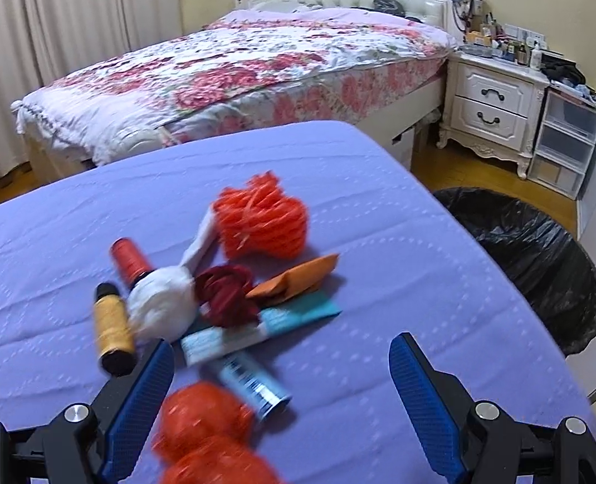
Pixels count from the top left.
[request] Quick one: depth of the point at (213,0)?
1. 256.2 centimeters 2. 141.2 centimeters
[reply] 1
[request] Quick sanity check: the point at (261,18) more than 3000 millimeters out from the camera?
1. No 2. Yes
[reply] 1
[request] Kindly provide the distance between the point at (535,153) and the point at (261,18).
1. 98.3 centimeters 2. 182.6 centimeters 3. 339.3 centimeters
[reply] 2
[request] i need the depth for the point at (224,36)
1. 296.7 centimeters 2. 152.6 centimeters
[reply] 2
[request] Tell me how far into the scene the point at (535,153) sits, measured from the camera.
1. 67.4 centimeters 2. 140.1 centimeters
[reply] 2
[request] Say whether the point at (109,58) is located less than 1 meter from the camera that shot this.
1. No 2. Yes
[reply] 1
